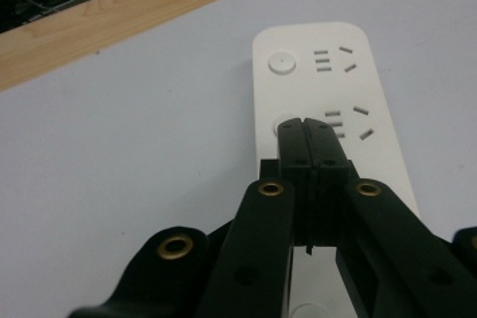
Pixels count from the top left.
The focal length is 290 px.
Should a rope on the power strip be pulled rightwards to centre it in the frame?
no

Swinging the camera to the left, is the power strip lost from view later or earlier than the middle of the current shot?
earlier

